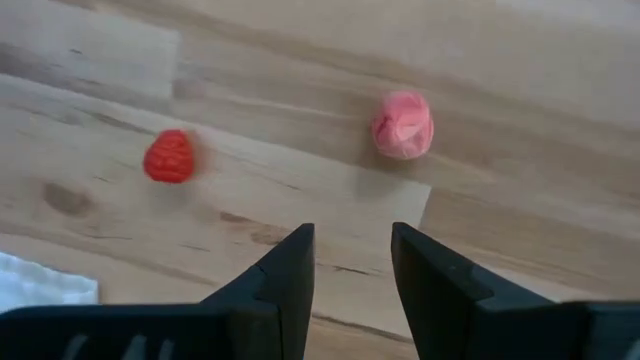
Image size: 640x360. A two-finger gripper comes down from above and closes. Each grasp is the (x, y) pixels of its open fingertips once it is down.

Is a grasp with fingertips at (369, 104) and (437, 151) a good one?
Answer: Yes

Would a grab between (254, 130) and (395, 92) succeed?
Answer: No

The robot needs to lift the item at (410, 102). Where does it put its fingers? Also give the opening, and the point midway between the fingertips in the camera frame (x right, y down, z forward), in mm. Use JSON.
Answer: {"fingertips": [[376, 173], [425, 73]], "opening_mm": 52, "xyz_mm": [35, -26, 153]}

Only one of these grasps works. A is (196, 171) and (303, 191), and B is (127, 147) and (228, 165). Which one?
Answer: B

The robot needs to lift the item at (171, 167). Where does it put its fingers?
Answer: [[141, 152], [212, 156]]

